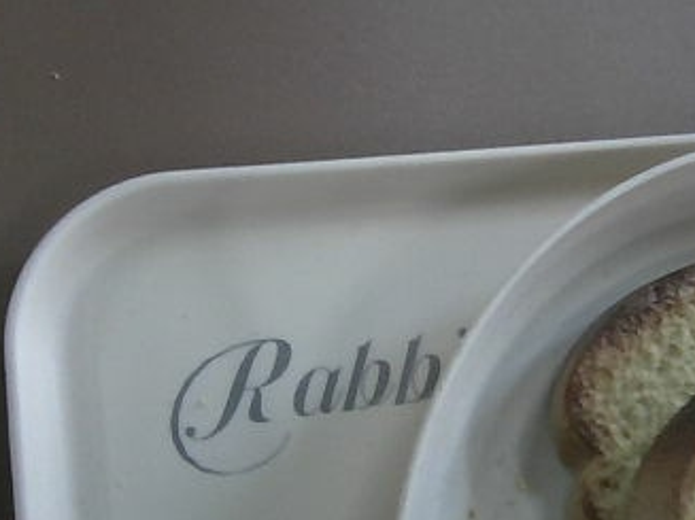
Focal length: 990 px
In this picture, how far from the camera is point (613, 64) in centimetres? Leave out the unit.
24.6
How far away does point (485, 296) sit from the point where this was shot in centimetres? Leave out the unit.
22.6
What depth does the camera see point (483, 223) at in centimetres? Leave out the unit.
23.0
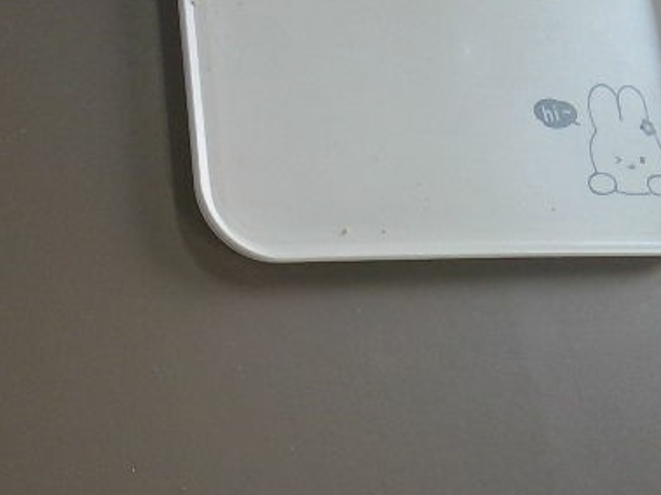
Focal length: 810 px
In this picture, how far from the camera is point (581, 77) in centimetres? Leave out the unit.
45.6
How far away does point (379, 161) sit from the point where this was shot in centimetres? Leave out the unit.
38.7
What depth does the camera see point (438, 133) at in centimetres? Leave out the unit.
40.6
